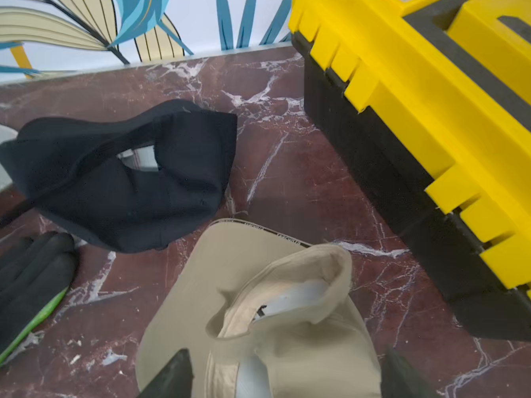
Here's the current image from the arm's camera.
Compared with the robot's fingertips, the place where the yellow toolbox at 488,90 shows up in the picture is higher.
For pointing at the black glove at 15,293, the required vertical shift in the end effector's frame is down.
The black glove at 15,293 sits 34.4 centimeters from the gripper's fingertips.
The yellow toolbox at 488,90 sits 18.7 centimeters from the gripper's fingertips.
